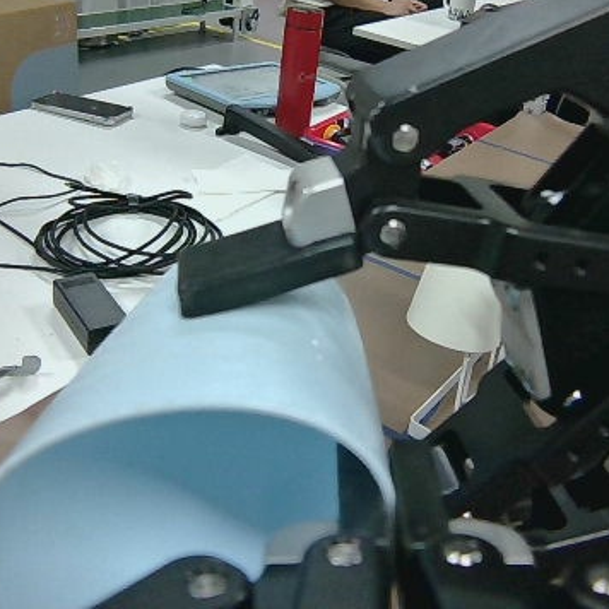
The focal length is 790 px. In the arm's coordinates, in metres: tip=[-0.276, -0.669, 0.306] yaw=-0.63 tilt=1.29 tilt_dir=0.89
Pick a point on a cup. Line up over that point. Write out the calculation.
Cup: pixel (192, 457)
Going straight down, the gripper lands: below the image
Offset right in the image ≈ -0.043 m
Offset up in the image ≈ 0.023 m
Image right, in the arm's axes = (cos(yaw), sin(yaw)) = (cos(-0.63), sin(-0.63)) = (0.808, -0.589)
Image up, in the arm's axes = (-sin(yaw), cos(yaw)) = (0.589, 0.808)
Move = offset right · image right + offset up · image up = -0.043 · (0.808, -0.589) + 0.023 · (0.589, 0.808) = (-0.021, 0.044) m
New position = tip + move = (-0.276, -0.669) + (-0.021, 0.044) = (-0.297, -0.625) m
Length of the move = √((-0.021)² + 0.044²) = 0.049 m
Lined up already (within 0.02 m)? 0.049 ≥ 0.02, so no
